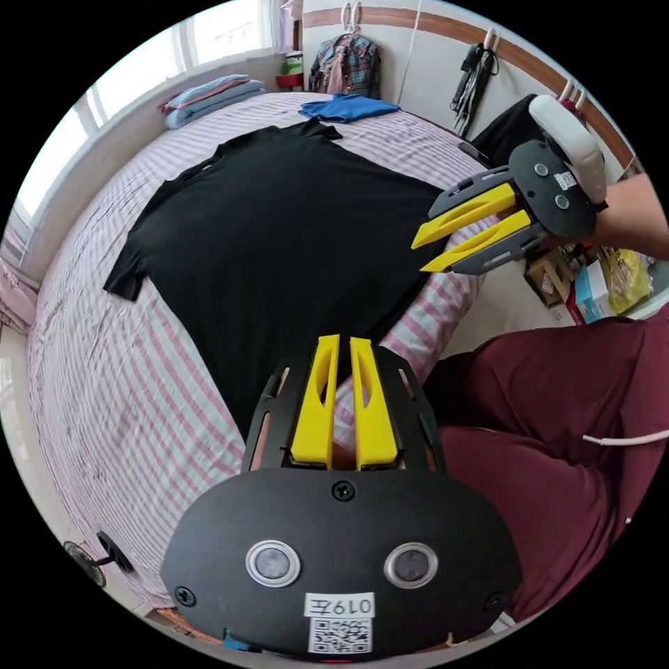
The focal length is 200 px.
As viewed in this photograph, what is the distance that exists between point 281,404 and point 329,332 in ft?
0.530

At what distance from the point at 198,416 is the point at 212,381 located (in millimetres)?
58

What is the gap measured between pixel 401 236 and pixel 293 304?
0.194m

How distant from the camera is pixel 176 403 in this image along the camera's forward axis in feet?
0.734

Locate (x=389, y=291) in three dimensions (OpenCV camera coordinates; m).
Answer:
(0.068, -0.063, 0.247)

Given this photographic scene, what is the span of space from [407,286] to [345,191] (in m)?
0.218

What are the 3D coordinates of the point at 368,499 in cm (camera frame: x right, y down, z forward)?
(0.9, 4.5, 4.3)

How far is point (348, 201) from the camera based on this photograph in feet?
0.948

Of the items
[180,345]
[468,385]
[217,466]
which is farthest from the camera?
[468,385]

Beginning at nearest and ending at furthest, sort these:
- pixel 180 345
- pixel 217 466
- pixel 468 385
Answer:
pixel 217 466 → pixel 180 345 → pixel 468 385

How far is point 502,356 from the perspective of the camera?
9.96 inches

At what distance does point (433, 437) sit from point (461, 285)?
0.279 meters

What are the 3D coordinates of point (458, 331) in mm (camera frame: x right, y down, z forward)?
(631, -42, 902)

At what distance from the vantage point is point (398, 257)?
0.260 m

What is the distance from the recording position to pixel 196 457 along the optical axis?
0.207 meters

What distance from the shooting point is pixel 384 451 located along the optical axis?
0.062 m

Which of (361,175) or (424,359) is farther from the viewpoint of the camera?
(361,175)

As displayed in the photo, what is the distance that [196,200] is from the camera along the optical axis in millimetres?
297

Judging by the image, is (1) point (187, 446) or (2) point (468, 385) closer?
(1) point (187, 446)

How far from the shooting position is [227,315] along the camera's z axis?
24.3cm

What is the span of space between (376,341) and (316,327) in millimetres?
75

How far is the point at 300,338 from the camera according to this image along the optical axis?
9.27 inches

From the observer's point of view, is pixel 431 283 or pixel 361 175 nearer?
pixel 431 283
